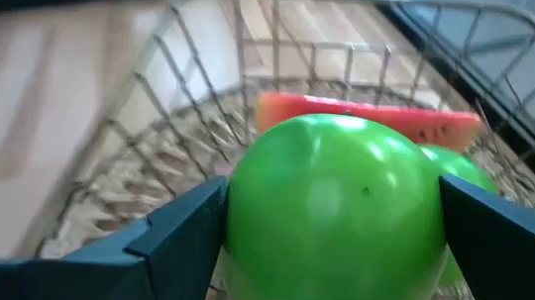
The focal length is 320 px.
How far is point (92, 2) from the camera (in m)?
0.434
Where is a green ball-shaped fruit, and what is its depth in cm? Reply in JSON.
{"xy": [335, 244], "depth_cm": 8.0}
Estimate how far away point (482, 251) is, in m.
0.083
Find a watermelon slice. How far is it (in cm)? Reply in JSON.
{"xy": [445, 129], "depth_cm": 18.7}
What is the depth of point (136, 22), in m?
0.408
